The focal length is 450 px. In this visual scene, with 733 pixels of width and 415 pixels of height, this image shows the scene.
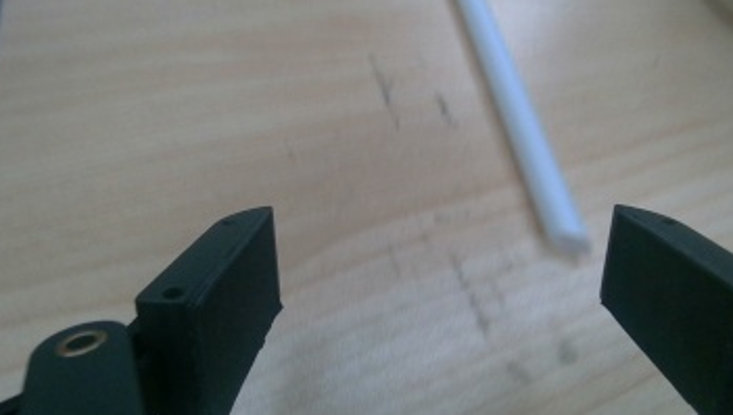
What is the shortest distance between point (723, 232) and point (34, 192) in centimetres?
24.3

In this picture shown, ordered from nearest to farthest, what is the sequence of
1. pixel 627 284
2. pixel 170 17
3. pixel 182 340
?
pixel 182 340
pixel 627 284
pixel 170 17

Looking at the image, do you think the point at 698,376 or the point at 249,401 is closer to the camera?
the point at 698,376

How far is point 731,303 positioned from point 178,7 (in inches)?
9.32

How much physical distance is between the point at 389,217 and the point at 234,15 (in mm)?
130

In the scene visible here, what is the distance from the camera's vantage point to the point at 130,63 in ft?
0.647

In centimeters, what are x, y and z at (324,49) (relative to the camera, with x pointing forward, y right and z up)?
(20.3, -1.8, 7.1)

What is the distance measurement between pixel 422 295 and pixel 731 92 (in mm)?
172

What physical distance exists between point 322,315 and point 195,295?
75 millimetres

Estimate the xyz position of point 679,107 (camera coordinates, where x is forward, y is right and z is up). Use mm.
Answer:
(186, 135, 43)

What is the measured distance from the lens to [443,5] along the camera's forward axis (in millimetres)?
221

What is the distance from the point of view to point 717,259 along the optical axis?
70 mm

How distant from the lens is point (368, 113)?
18.3cm

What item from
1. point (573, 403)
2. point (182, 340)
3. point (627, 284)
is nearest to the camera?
point (182, 340)

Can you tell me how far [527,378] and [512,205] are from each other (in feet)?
0.196

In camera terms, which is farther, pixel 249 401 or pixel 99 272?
pixel 99 272

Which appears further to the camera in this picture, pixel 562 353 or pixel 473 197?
pixel 473 197

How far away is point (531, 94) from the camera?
0.621 ft

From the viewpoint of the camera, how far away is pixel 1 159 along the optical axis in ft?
0.557

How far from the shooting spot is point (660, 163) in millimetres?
170

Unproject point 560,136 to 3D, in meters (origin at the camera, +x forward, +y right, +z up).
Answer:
(0.177, 0.078, 0.028)

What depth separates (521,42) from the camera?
8.15 inches

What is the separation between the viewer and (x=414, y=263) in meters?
0.148
